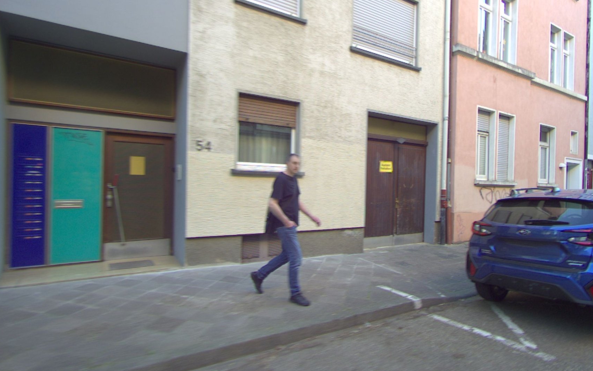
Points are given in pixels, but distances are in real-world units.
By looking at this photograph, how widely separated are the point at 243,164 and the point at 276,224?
2147 millimetres

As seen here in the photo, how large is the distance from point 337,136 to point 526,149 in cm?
774

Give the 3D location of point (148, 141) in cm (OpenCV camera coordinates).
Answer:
(-256, -73, 608)

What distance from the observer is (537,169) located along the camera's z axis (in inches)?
461

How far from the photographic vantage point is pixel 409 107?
312 inches

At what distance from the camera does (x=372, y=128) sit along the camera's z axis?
25.7 ft

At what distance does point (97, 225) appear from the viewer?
5.61m

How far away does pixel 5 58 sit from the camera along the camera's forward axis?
4980 mm

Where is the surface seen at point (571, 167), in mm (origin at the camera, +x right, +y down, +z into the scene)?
(10772, -688, 12942)

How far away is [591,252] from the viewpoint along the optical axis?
11.0 ft

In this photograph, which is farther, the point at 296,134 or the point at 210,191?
the point at 296,134

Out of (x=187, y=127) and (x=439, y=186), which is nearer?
(x=187, y=127)

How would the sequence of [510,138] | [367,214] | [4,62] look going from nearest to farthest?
[4,62] → [367,214] → [510,138]

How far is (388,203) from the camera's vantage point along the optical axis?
8.18 metres

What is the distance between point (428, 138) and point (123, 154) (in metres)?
6.93

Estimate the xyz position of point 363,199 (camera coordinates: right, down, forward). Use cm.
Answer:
(147, 29, 744)

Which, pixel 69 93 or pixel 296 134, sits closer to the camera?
pixel 69 93

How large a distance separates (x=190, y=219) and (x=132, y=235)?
4.04 ft

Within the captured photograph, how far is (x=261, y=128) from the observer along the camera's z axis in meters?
6.51

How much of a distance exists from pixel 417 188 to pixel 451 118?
1963 millimetres

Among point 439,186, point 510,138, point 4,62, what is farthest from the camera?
point 510,138

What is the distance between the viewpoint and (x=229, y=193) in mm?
5817

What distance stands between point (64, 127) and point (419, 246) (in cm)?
700
